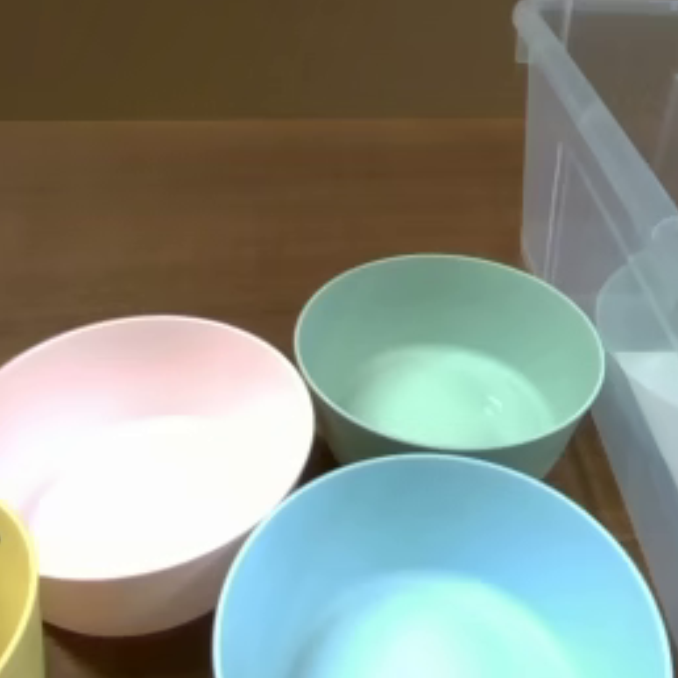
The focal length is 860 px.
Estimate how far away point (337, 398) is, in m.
0.35
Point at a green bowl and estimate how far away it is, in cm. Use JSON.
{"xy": [445, 348], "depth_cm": 38.7}
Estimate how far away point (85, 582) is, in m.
0.23
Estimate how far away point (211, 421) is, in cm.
33.2
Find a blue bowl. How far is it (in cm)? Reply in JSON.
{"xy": [429, 579], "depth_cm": 27.8}
